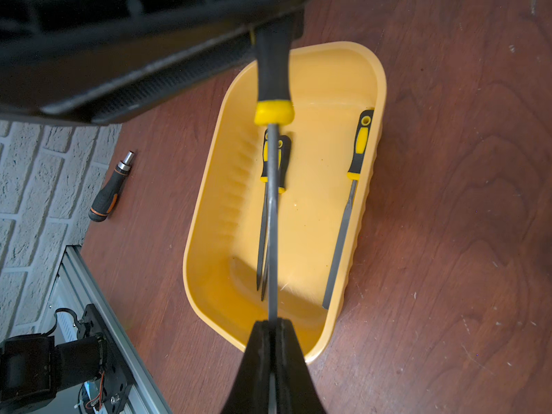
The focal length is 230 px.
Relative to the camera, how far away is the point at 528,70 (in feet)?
0.550

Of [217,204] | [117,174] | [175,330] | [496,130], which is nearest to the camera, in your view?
[496,130]

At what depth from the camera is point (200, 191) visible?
0.805ft

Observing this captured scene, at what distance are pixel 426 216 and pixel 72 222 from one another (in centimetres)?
74.0

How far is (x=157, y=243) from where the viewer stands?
0.387 meters

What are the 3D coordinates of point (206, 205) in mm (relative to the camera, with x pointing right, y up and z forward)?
(-75, 2, 250)

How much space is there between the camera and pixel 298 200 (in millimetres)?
250

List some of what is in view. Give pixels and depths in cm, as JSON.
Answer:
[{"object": "black-and-orange bit driver", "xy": [108, 190], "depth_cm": 46.6}, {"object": "yellow storage box", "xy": [379, 83], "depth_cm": 16.0}]

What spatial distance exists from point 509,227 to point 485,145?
0.190ft

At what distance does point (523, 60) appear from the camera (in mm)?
170

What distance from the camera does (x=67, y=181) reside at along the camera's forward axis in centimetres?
53.9

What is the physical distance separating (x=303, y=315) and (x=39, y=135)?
0.624 m

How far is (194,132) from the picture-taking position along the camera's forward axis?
1.232 feet

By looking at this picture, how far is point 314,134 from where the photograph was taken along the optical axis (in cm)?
25.0

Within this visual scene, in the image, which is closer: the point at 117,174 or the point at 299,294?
the point at 299,294

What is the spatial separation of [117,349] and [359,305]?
41.4 centimetres

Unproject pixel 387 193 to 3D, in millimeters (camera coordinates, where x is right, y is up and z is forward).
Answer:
(98, 12, 206)

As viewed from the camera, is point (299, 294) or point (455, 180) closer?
point (455, 180)
